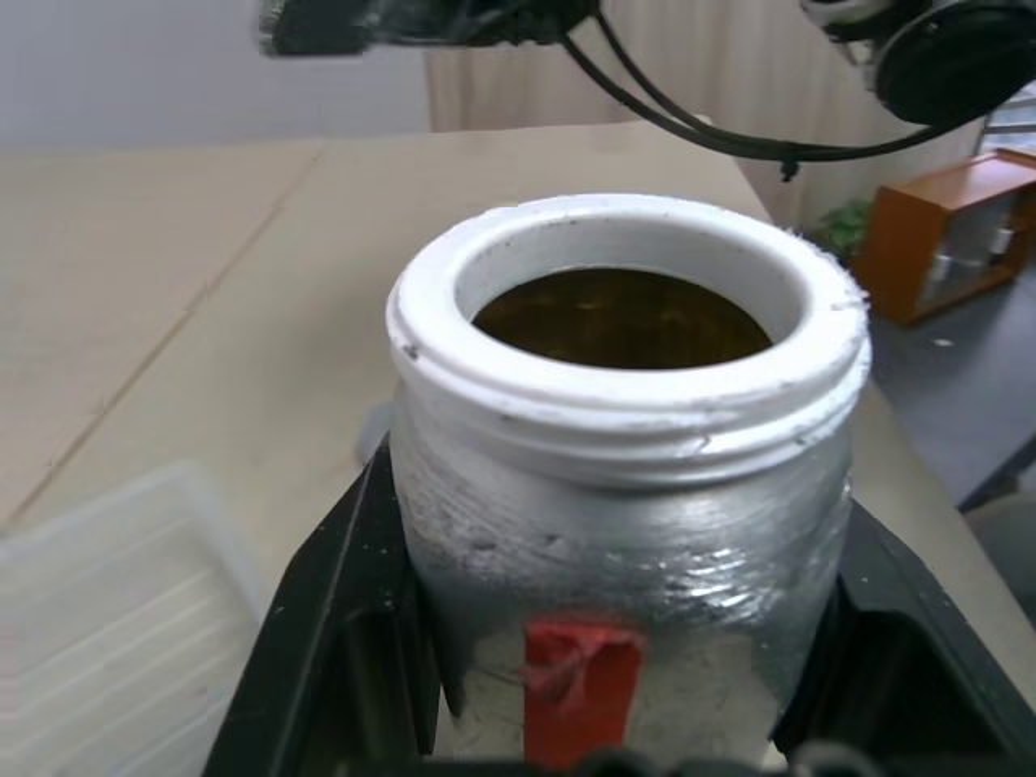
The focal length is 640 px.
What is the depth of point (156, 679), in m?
0.212
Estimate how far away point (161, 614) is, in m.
0.232
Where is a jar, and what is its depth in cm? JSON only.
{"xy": [659, 494], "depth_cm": 5.2}
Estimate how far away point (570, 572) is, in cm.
5.5
